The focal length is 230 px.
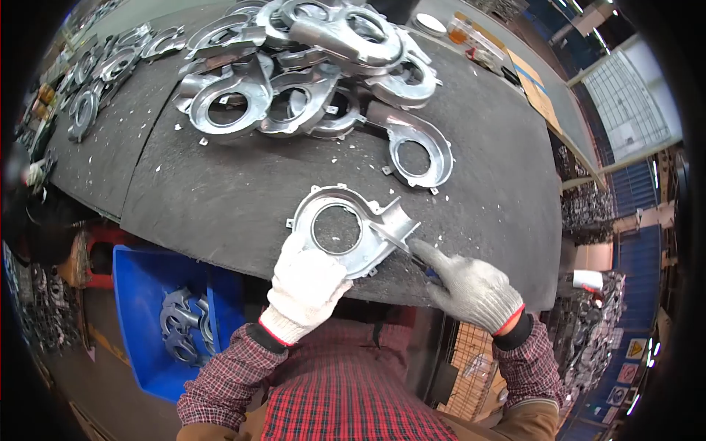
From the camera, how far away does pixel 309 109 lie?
365mm

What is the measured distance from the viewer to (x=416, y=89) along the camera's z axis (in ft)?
1.177

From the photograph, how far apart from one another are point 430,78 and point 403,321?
588 millimetres

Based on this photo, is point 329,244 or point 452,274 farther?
point 329,244

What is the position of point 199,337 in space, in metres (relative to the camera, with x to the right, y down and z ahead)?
(-0.580, 0.460, 0.662)

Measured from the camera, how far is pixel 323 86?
0.370 m

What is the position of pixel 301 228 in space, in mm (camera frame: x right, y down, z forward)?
(-75, 13, 369)

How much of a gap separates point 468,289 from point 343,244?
0.700 ft

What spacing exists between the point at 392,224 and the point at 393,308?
11.05 inches

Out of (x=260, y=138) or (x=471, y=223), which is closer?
(x=260, y=138)

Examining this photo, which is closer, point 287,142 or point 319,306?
point 319,306

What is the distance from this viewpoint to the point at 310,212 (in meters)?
0.379

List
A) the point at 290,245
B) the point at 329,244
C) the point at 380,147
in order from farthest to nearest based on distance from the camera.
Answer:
the point at 380,147, the point at 329,244, the point at 290,245

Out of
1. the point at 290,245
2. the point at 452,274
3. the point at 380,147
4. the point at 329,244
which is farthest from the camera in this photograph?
the point at 380,147

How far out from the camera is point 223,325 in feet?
1.656

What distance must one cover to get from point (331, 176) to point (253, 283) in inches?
15.17

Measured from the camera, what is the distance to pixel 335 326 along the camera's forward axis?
19.03 inches

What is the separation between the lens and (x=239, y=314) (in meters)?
0.559

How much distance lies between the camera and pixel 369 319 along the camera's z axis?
0.524 meters

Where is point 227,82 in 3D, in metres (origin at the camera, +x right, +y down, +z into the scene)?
(-0.231, -0.267, 0.332)

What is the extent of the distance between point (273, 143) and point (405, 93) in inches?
10.11

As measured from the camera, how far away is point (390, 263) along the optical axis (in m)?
0.395

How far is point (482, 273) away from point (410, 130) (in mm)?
329
